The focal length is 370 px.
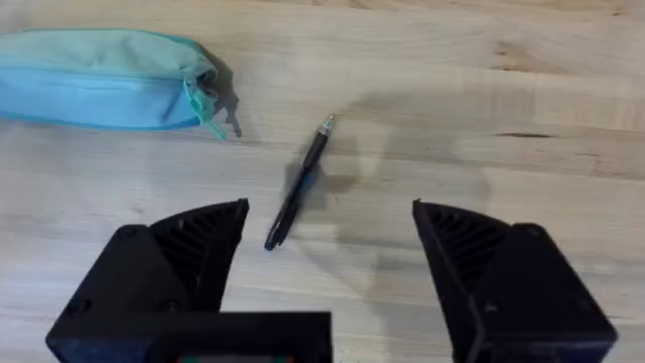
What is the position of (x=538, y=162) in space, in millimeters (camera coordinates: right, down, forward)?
(203, -13, 354)

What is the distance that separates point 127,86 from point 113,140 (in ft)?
0.403

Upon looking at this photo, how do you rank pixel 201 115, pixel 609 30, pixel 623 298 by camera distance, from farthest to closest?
pixel 623 298 → pixel 609 30 → pixel 201 115

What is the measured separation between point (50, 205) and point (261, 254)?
224 mm

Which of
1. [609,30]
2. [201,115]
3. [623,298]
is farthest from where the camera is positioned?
[623,298]

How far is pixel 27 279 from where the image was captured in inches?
15.49

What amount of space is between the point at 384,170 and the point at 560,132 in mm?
170

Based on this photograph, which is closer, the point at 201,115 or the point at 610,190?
the point at 201,115

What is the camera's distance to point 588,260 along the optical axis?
364mm

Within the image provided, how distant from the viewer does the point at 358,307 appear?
381mm

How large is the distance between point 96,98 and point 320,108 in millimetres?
187

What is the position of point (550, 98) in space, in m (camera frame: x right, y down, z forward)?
(0.210, -0.073, 0.346)

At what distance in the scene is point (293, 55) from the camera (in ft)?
1.154

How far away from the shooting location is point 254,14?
1.143 ft

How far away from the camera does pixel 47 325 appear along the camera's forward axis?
1.312 ft

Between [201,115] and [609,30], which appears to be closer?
[201,115]

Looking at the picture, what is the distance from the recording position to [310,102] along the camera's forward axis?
356mm

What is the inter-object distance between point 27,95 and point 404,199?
333 mm

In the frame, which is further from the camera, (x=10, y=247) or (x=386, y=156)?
(x=10, y=247)

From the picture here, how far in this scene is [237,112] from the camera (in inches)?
14.20

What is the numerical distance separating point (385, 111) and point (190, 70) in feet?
0.580

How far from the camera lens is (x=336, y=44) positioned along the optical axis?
34.9cm

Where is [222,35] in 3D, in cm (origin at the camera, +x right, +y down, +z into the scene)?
(-10.0, -13.4, 35.2)
